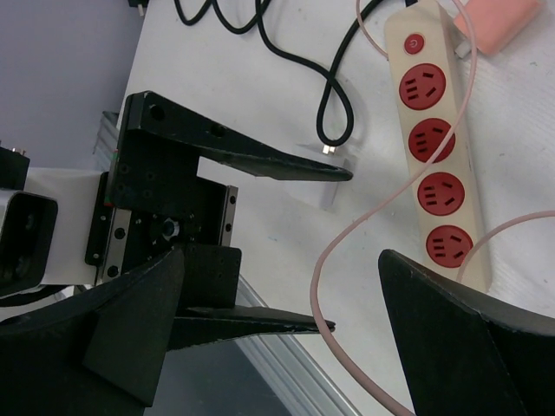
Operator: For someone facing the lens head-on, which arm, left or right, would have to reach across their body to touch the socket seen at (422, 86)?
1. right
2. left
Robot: 1
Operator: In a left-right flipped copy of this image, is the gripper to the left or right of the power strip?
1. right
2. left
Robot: 1
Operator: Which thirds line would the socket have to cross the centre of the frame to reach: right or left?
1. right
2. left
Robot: 2
